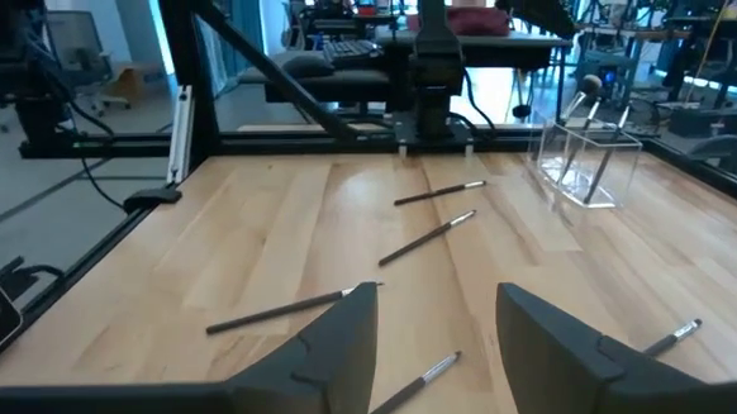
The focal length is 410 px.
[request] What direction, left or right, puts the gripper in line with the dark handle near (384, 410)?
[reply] left
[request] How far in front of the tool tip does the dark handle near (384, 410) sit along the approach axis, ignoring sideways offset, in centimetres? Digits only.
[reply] 10
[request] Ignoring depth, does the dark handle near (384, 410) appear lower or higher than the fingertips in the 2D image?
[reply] lower
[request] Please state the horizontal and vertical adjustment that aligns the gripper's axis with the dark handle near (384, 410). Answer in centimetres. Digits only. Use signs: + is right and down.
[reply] -2, 13
